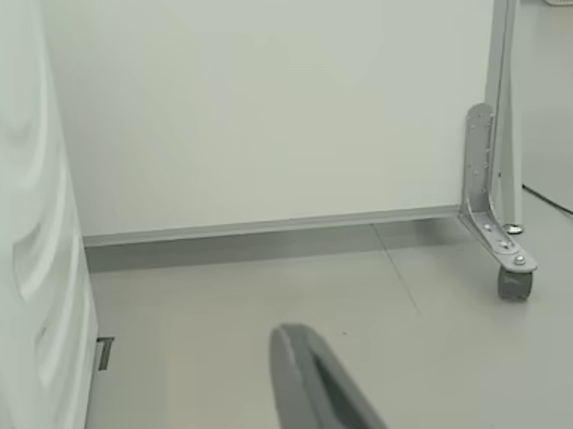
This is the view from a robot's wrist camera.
point 381,187 or point 560,372 farther away:
Point 381,187.
dist point 381,187 to point 309,31:
25.7 cm.
3D dist point 560,372 to point 405,56:
45.1 cm.
d_depth(point 557,80, point 408,248):
80.3 cm.
